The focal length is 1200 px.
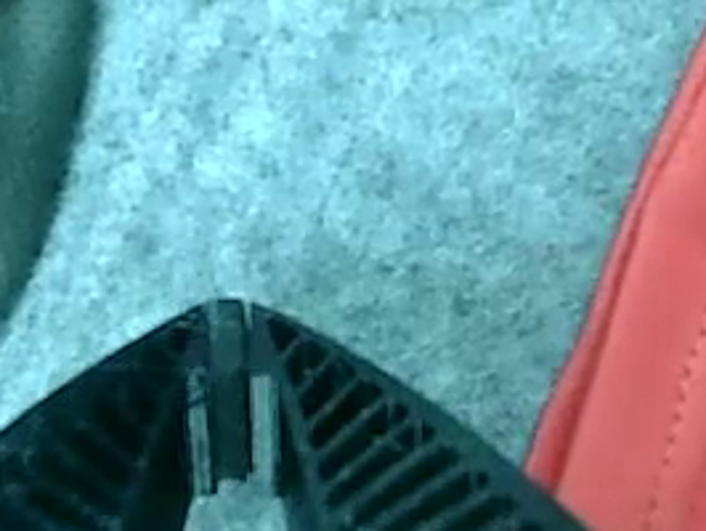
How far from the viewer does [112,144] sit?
134mm

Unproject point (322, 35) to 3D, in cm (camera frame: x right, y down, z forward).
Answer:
(-0.3, -2.6, 13.5)

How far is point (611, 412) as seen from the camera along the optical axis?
14.0 cm

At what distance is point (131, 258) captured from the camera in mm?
137

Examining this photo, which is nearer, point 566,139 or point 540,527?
point 540,527

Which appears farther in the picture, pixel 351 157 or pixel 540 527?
pixel 351 157

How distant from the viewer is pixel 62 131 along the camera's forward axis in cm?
13.2

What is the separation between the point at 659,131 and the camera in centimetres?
13.9

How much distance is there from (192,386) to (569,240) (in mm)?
51

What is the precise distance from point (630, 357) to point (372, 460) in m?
0.047

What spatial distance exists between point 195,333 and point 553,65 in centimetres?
5.2

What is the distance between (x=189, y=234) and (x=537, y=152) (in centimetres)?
4.1

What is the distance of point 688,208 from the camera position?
0.452 ft

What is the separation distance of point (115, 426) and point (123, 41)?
0.046 metres

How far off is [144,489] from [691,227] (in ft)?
0.229

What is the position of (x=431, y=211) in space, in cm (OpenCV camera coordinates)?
(0.9, -0.6, 14.1)

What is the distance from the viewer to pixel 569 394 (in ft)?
0.462

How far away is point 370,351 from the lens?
0.145 m

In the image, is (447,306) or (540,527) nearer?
(540,527)

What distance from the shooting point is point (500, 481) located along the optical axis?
98mm

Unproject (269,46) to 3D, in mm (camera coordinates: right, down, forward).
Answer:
(-9, -25, 134)
